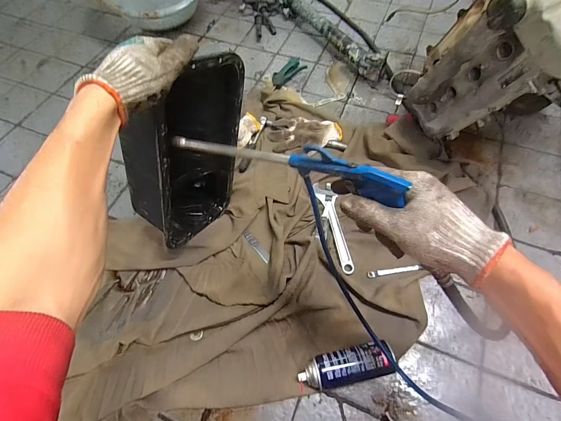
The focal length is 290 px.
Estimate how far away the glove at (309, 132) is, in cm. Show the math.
Edges: (267, 138), (340, 127)
Actual size parallel to the image plane ≈ 21.6 cm
Apparent size = √((340 − 267)² + (138 − 127)²) = 74 px
Depth = focal length × actual size / apparent size = 290 × 21.6 / 74 = 84.6 cm
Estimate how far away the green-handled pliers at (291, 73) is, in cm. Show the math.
Edges: (275, 87), (306, 65)
Actual size parallel to the image plane ≈ 13.0 cm
Apparent size = √((306 − 275)² + (87 − 65)²) = 38 px
Depth = focal length × actual size / apparent size = 290 × 13.0 / 38 = 99.2 cm
